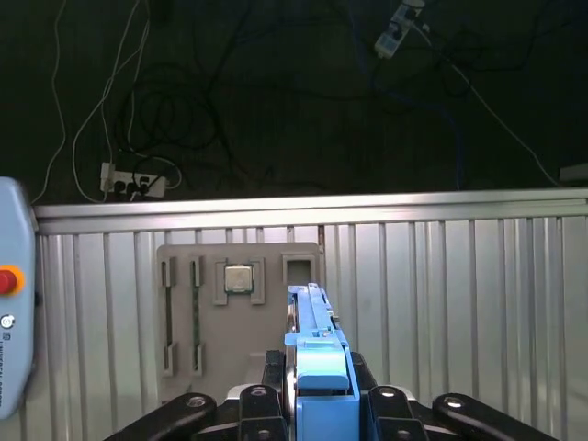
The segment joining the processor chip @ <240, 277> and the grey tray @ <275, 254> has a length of 0.053 metres.
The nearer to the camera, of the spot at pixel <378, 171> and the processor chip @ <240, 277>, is the processor chip @ <240, 277>.
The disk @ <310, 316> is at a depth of 0.180 metres.
